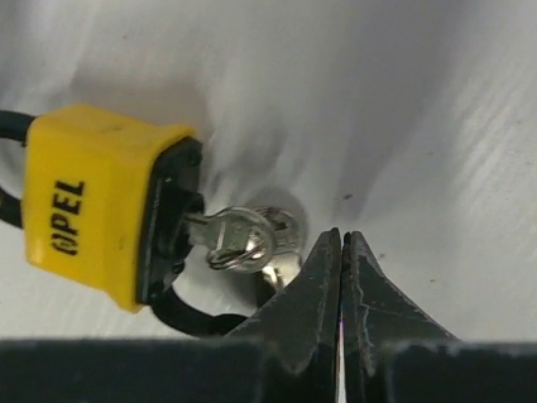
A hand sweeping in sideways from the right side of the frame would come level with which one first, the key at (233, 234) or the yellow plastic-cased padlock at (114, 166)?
the key
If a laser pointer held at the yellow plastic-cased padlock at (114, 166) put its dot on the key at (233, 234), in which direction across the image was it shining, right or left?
right
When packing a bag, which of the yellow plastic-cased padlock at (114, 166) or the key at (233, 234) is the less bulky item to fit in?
the key
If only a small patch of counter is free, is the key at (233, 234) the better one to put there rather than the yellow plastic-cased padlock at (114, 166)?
yes
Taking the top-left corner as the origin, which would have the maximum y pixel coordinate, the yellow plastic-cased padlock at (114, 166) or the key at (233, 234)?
the key
